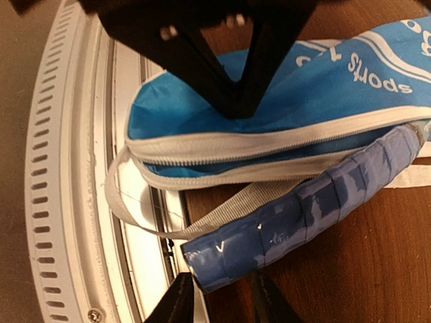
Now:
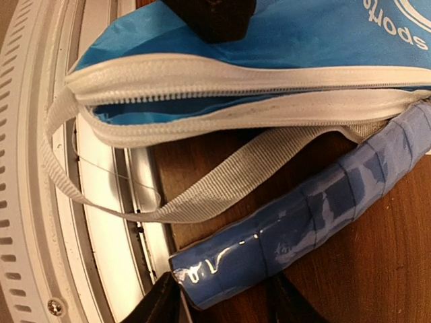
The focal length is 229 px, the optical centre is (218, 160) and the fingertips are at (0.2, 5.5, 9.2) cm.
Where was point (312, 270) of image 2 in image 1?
[303, 285]
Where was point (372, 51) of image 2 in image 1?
[358, 104]
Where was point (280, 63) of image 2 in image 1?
[281, 126]
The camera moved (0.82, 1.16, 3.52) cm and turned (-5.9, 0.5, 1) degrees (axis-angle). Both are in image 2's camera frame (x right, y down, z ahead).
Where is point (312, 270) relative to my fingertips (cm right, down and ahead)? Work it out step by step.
Match in image 1: (303, 285)
Lens distortion: too large to triangulate
Estimated depth ≈ 9.7 cm
Right of the camera ≈ 4.6 cm
Down from the camera ≈ 5.4 cm
Offset = (right, down, depth) − fingertips = (4.6, 5.4, 9.7) − (0.2, 5.5, 9.2) = (4.4, -0.1, 0.5) cm
If I closed now, would that point be between the fingertips? maybe
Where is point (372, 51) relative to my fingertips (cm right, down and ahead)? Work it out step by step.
Match in image 1: (358, 104)
Lens distortion: too large to triangulate
Estimated depth ≈ 9.2 cm
Right of the camera ≈ 8.1 cm
Down from the camera ≈ -5.7 cm
Offset = (right, down, depth) − fingertips = (8.1, -5.7, 9.2) − (0.2, 5.5, 9.2) = (7.9, -11.2, 0.0) cm
If I closed now, would that point be between the fingertips? no
